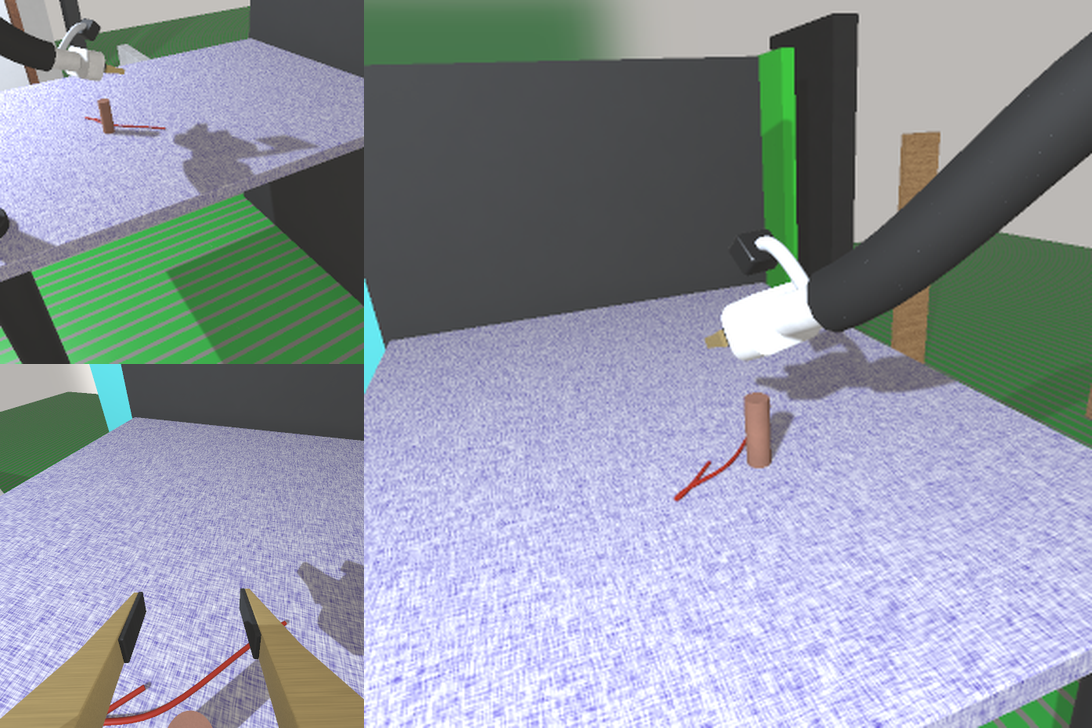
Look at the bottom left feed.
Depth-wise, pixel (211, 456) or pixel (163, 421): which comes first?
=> pixel (211, 456)
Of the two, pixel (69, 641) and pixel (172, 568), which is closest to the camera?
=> pixel (69, 641)
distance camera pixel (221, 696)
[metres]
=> 0.181 meters
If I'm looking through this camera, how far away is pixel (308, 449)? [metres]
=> 0.515 meters
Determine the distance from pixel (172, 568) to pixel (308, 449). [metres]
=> 0.512 meters
